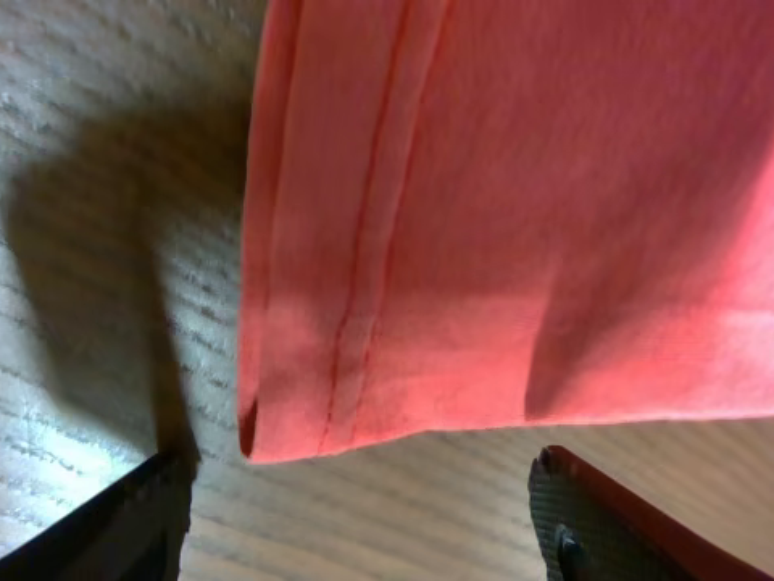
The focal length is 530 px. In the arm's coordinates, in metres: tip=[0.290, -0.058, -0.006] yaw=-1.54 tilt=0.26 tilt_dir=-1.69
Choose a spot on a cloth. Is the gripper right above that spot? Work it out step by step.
Cloth: pixel (558, 241)
Spot straight below the gripper: (347, 450)
Gap right in the picture ~ 0.038 m
Gap up in the picture ~ 0.040 m
Picture right, in the arm's axes = (cos(yaw), sin(yaw)) = (cos(-1.54), sin(-1.54)) = (0.031, -1.000)
Picture up, in the arm's axes = (-sin(yaw), cos(yaw)) = (1.000, 0.031)
Move = gap right * picture right + gap up * picture up = 0.038 * (0.031, -1.000) + 0.040 * (1.000, 0.031) = (0.041, -0.037) m
Target = tip + move = (0.290, -0.058) + (0.041, -0.037) = (0.331, -0.095) m
Length of the move = sqrt(0.041**2 + (-0.037)**2) = 0.055 m
Lined up (within 0.02 m)? 0.055 >= 0.02, so no
